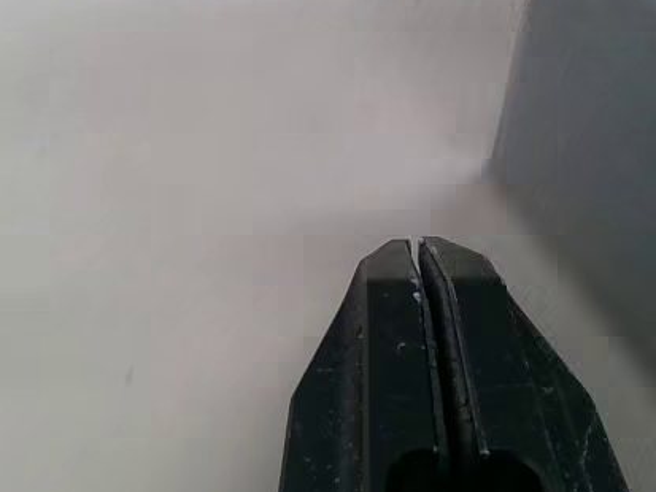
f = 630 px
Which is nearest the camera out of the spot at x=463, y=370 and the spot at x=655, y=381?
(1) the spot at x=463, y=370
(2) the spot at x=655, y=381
(1) the spot at x=463, y=370
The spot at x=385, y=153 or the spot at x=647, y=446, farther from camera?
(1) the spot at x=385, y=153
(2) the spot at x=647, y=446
(1) the spot at x=385, y=153
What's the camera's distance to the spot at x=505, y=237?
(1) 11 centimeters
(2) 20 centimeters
(1) 11 centimeters
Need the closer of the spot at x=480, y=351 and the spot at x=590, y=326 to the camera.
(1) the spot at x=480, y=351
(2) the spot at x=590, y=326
(1) the spot at x=480, y=351
